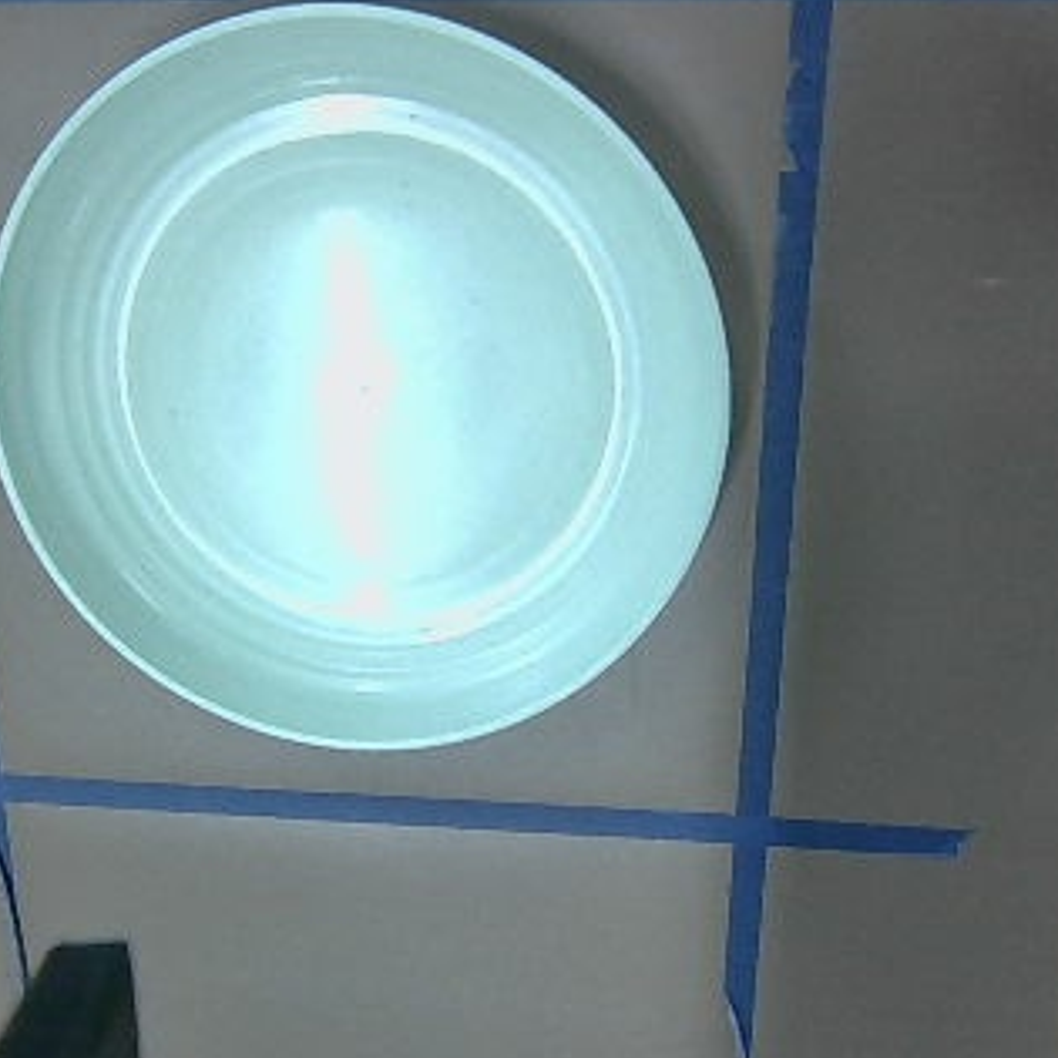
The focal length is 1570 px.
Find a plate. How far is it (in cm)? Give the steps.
Position in the image: (354, 350)
Edge pixels: (356, 8), (356, 747)
Apparent span = 747 - 8 = 739 px
Actual span ≈ 19.5 cm
Depth = focal length × actual span / apparent span = 1570 × 19.5 / 739 = 41.4 cm
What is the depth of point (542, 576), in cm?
43.2
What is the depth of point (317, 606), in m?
0.445
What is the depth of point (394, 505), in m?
0.434
